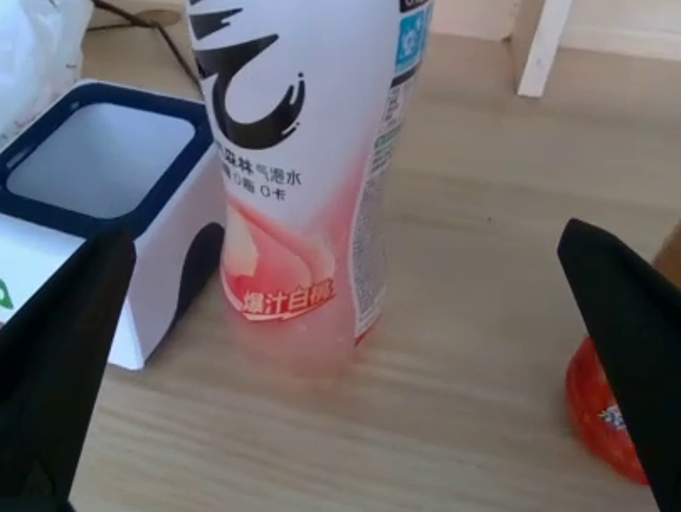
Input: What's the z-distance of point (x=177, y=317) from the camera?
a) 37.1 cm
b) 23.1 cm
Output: b
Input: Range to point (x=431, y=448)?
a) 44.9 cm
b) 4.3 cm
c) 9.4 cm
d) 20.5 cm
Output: d
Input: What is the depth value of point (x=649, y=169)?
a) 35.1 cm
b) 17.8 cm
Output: a
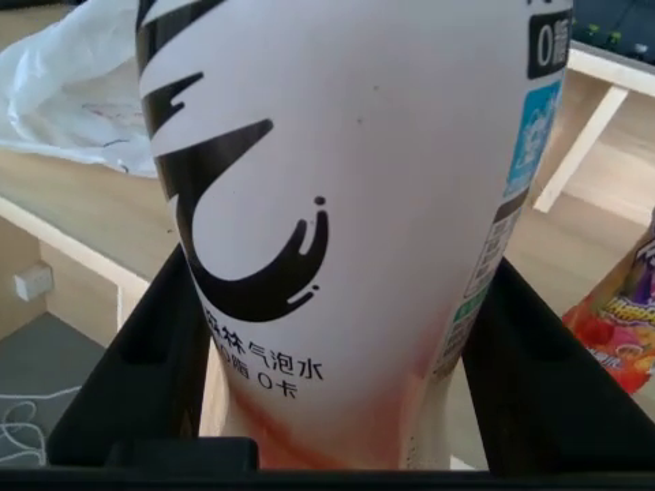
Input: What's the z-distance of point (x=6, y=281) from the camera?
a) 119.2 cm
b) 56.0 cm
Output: a
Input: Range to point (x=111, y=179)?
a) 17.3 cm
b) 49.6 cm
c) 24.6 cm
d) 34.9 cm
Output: d
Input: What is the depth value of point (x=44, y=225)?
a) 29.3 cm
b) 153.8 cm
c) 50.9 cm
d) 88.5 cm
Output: a
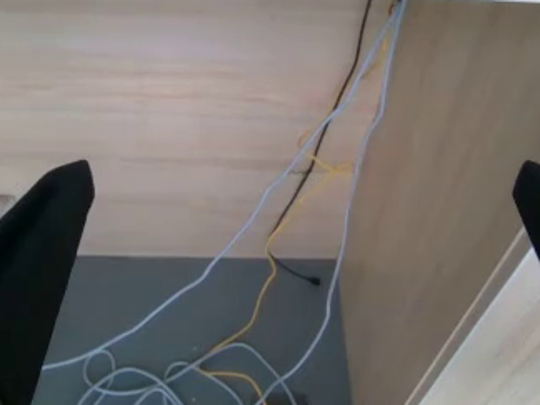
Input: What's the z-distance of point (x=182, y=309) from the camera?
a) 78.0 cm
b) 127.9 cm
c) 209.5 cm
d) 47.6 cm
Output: b
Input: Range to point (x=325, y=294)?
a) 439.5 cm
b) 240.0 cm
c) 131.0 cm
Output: c
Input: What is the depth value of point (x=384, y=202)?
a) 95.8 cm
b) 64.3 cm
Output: a
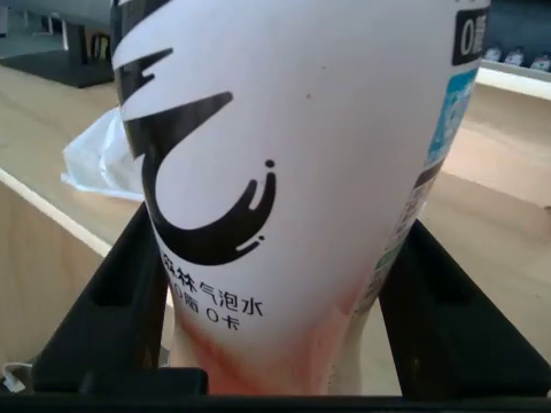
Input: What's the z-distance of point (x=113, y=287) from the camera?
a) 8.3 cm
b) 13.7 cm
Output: a
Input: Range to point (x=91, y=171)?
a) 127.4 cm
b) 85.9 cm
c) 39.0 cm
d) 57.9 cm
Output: c
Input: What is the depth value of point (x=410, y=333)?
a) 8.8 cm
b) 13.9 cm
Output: a
